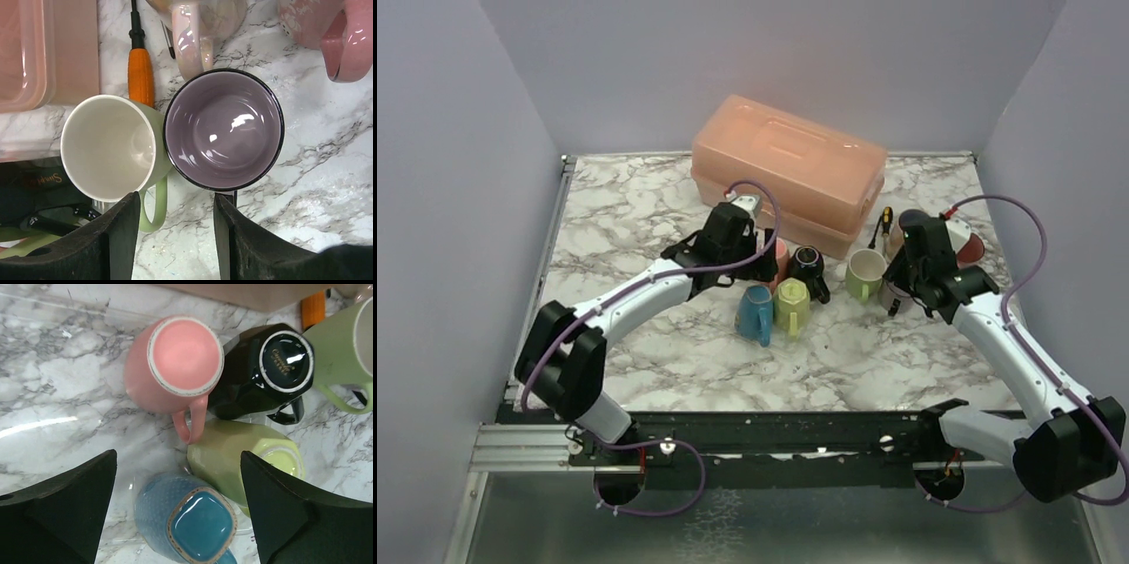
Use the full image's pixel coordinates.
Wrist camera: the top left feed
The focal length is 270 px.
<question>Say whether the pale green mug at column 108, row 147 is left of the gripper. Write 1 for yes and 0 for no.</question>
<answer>1</answer>
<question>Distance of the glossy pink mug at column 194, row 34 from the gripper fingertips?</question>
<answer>0.116 meters.</answer>
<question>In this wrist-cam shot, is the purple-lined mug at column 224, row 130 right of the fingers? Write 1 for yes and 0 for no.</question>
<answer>1</answer>
